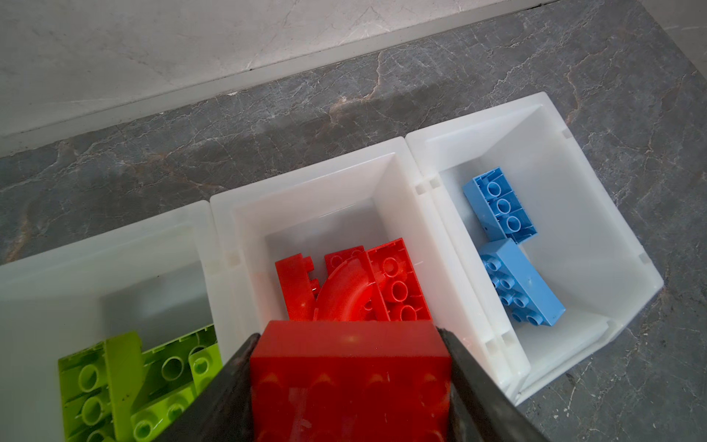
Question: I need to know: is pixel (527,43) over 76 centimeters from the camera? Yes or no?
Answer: no

